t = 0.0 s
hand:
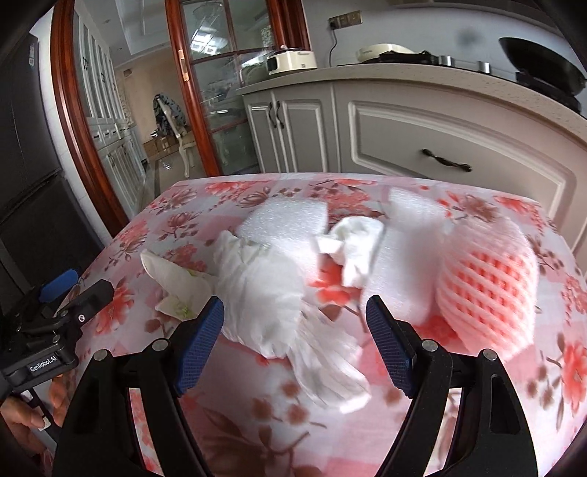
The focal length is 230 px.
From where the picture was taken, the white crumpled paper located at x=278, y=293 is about 13.3 cm away.
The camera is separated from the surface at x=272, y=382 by 13.6 cm.
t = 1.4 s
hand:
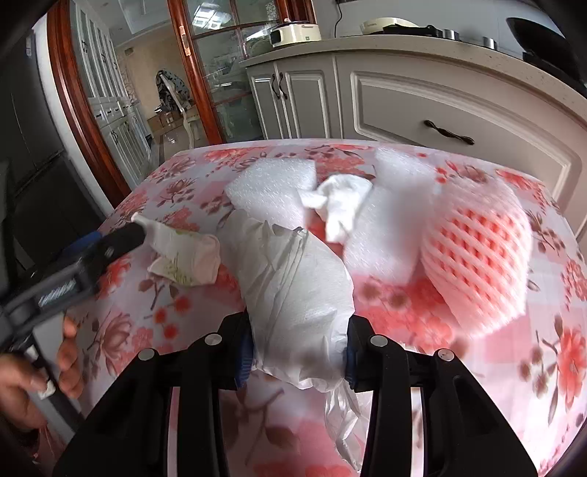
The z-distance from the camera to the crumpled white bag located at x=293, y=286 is 8.5 cm.
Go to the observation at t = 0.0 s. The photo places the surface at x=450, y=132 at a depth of 35.2 cm.
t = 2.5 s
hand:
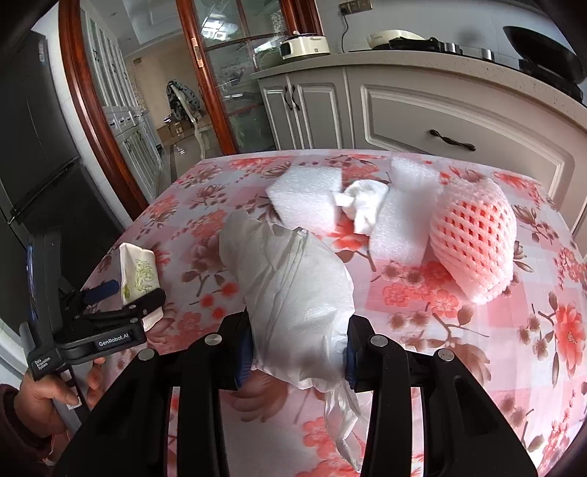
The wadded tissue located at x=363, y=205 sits 20.9 cm from the camera.
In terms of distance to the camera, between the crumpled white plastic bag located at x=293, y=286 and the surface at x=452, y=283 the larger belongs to the surface at x=452, y=283.
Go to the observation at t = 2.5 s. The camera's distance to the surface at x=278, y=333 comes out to 8.2 cm.
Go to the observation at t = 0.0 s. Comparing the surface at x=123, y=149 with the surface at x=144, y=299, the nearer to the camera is the surface at x=144, y=299.
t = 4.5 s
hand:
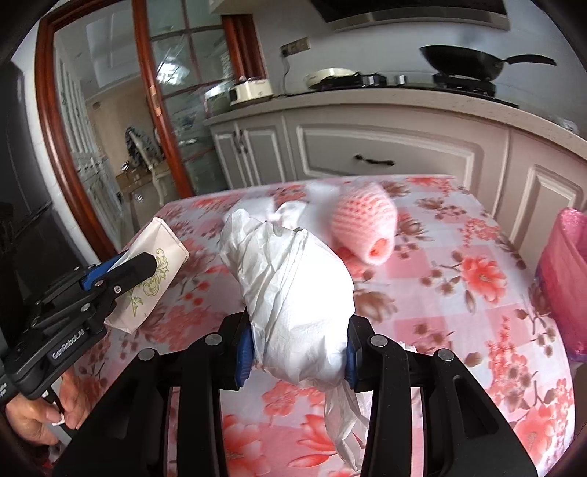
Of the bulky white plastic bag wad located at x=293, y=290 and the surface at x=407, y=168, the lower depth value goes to the bulky white plastic bag wad located at x=293, y=290.
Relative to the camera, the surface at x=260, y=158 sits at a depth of 102.2 cm.
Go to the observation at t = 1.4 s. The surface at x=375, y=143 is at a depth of 32.1 cm.
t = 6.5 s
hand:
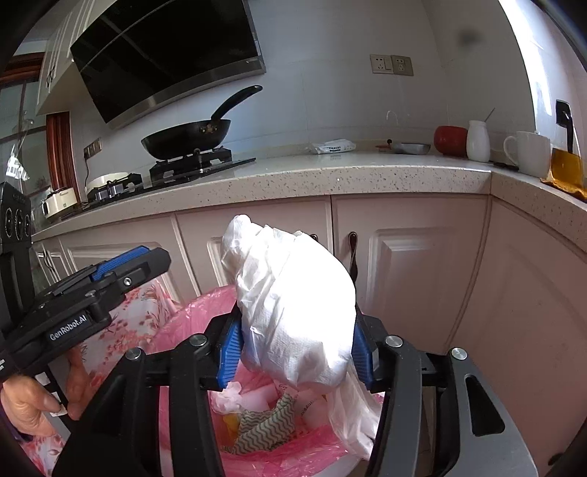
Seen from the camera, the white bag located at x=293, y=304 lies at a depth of 9.0 cm.
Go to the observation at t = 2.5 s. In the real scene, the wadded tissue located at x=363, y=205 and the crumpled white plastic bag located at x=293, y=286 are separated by 14.9 cm, point to point.
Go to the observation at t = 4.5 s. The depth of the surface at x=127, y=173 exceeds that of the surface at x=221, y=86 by 240.9 cm.
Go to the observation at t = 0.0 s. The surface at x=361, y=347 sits 14.6 cm from the camera.
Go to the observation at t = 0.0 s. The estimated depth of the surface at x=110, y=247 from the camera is 32.4 cm.
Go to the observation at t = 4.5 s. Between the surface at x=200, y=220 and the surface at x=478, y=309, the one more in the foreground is the surface at x=478, y=309.
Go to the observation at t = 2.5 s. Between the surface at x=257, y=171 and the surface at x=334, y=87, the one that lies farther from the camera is the surface at x=334, y=87.
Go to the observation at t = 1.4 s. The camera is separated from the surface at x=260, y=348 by 8.9 cm.
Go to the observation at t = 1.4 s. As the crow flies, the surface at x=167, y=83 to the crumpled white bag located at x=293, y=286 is 273.7 cm.
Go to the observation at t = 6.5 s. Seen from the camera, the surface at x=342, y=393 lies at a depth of 8.9 cm.
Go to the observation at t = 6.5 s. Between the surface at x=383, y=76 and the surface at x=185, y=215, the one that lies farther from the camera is the surface at x=383, y=76.
